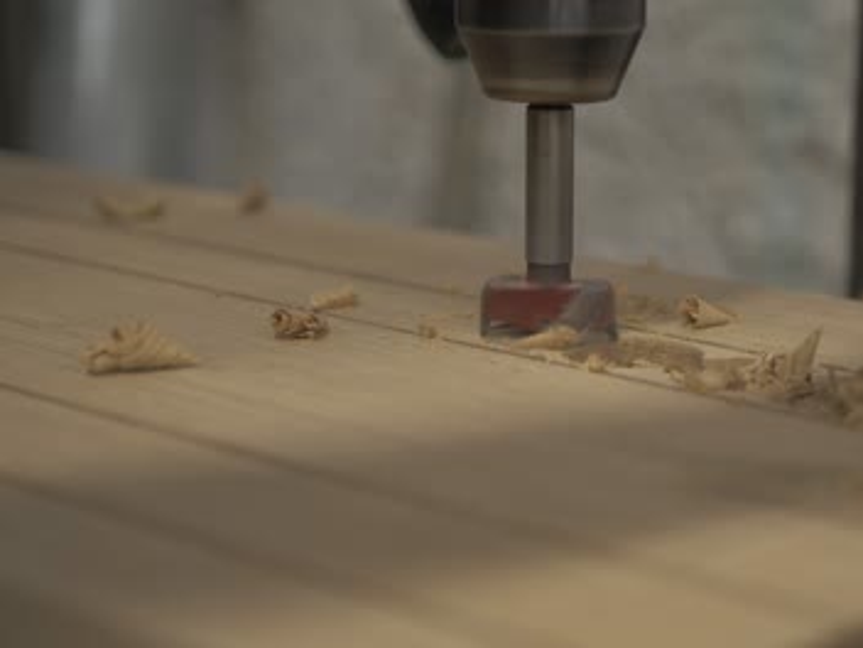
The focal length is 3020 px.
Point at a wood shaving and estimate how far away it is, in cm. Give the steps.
Pixel: (643, 354)
Opposite edges: (567, 352), (704, 357)
Size in pixels = sqrt((704 - 567)**2 + (357 - 352)**2) = 137 px
Actual size ~ 3.2 cm
Distance from the camera = focal length * actual size / size in pixels = 3020 * 3.2 / 137 = 70.5 cm
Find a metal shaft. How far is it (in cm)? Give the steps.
Pixel: (550, 192)
Opposite edges: (547, 283), (550, 106)
Size in pixels = sqrt((550 - 547)**2 + (283 - 106)**2) = 177 px
Actual size ~ 4.1 cm
Distance from the camera = focal length * actual size / size in pixels = 3020 * 4.1 / 177 = 70.0 cm
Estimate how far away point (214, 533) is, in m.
0.578
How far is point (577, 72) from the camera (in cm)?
68.0
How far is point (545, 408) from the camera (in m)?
0.661
